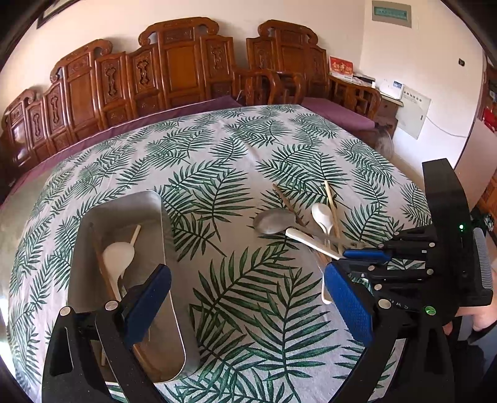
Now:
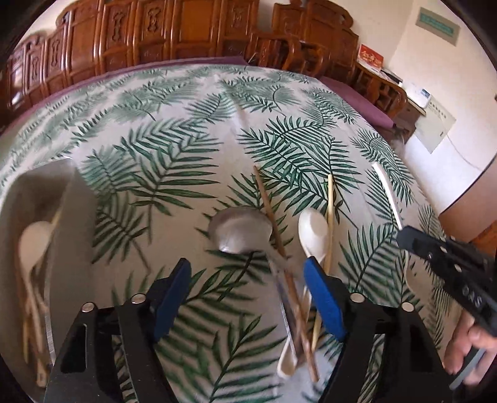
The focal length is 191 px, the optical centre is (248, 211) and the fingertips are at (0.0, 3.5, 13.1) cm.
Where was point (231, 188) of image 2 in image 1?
[262, 199]
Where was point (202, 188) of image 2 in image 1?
[244, 203]
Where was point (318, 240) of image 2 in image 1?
[327, 218]
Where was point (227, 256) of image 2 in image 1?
[272, 237]
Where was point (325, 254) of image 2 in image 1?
[333, 225]
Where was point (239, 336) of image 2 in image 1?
[291, 282]
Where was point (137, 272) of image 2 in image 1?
[216, 259]
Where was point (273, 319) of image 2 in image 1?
[310, 268]
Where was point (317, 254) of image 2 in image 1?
[328, 225]
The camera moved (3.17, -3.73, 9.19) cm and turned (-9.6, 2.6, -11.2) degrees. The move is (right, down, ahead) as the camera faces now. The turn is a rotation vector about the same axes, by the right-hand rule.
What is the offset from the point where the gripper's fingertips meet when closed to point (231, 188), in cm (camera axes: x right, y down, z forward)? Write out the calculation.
Same point in image 1: (262, 199)
Lens distortion: small
With the camera's turn undone = (262, 199) rotated by (9.6, -2.6, 11.2) degrees = (259, 169)
Disparity in x = 259 - 231 = 28 px
Pixels from centre = 259 - 248 = 11 px
Depth = (focal length * move right - pixels from centre * move ahead) / disparity = (191 * 3.17 - 11 * 9.19) / 28 = (605.47 - 101.09) / 28 = 504.38 / 28 = 18.0 cm
Right of the camera = (x - centre x) * depth / focal length = (231 - 248) * 18.0 / 191 = -1.6 cm
Down from the camera = (y - centre y) * depth / focal length = (188 - 211) * 18.0 / 191 = -2.2 cm
Offset = (right, down, depth) - fingertips = (-1.6, -2.2, 18.0) - (0.0, 3.5, 13.1) = (-1.6, -5.7, 4.9) cm
Between the fingers? no
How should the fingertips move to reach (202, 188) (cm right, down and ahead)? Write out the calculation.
Same point in image 1: (244, 203)
Lens distortion: small
With the camera's turn undone = (244, 203) rotated by (9.6, -2.6, 11.2) degrees = (240, 169)
Disparity in x = 240 - 202 = 38 px
Pixels from centre = 240 - 248 = -8 px
Depth = (focal length * move right - pixels from centre * move ahead) / disparity = (191 * 3.17 - (-8) * 9.19) / 38 = (605.47 - (-73.52)) / 38 = 678.99 / 38 = 17.9 cm
Right of the camera = (x - centre x) * depth / focal length = (202 - 248) * 17.9 / 191 = -4.3 cm
Down from the camera = (y - centre y) * depth / focal length = (188 - 211) * 17.9 / 191 = -2.2 cm
Offset = (right, down, depth) - fingertips = (-4.3, -2.2, 17.9) - (0.0, 3.5, 13.1) = (-4.3, -5.7, 4.8) cm
Between the fingers? no
